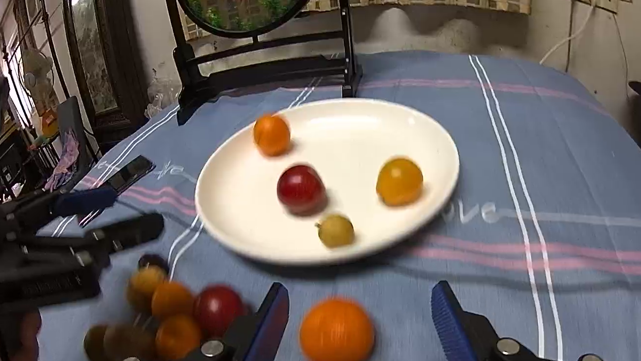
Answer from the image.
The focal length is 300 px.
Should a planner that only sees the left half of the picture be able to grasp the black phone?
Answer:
yes
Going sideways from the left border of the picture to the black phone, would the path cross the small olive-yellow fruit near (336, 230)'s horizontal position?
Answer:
no
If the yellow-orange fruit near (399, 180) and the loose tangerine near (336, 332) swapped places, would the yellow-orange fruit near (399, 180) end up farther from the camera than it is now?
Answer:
no
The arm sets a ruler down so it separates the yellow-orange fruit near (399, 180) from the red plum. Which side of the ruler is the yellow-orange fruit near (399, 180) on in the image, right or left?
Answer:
right
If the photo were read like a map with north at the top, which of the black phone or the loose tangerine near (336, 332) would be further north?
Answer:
the black phone
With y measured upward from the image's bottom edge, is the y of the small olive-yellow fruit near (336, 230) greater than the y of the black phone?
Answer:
no
